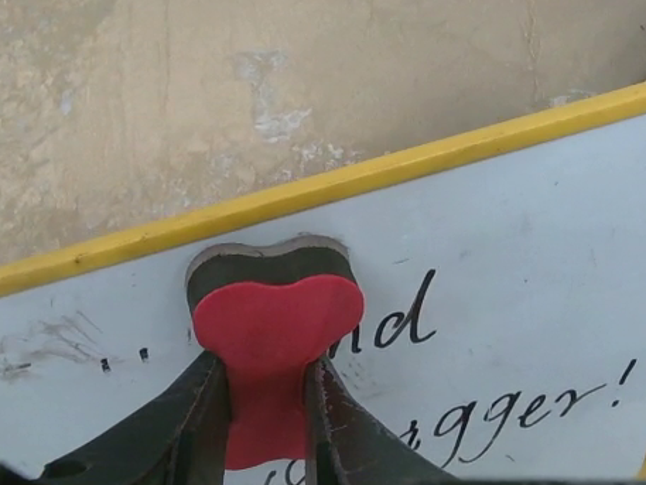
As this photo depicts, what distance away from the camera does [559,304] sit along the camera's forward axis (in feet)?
0.544

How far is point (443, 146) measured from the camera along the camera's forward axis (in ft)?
0.415

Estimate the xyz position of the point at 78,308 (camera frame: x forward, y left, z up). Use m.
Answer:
(0.126, 0.057, -0.016)

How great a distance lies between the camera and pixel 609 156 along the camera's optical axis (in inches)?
5.34

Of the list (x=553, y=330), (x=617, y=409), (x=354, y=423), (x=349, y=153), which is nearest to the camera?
(x=354, y=423)

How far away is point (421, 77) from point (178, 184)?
14.8 cm

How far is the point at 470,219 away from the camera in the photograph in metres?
0.138

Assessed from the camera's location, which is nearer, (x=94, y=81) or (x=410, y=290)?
(x=410, y=290)

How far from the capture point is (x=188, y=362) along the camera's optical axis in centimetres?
14.0

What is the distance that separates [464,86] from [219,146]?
139 millimetres

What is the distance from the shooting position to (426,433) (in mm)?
190

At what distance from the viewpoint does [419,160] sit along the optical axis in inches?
4.93

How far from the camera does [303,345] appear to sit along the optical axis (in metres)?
0.126

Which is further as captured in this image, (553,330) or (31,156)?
(31,156)

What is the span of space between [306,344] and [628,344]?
4.72 inches

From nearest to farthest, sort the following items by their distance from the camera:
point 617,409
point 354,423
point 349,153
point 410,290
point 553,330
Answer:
point 354,423 < point 410,290 < point 553,330 < point 617,409 < point 349,153

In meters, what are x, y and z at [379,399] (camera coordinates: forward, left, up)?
(0.173, -0.018, -0.050)

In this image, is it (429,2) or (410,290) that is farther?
(429,2)

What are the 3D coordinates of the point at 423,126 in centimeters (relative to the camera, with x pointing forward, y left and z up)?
(30.8, -5.5, 6.3)

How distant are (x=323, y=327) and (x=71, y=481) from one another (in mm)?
70

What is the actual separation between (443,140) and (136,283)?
77 millimetres

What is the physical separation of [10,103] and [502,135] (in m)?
0.297

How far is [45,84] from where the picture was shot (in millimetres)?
317
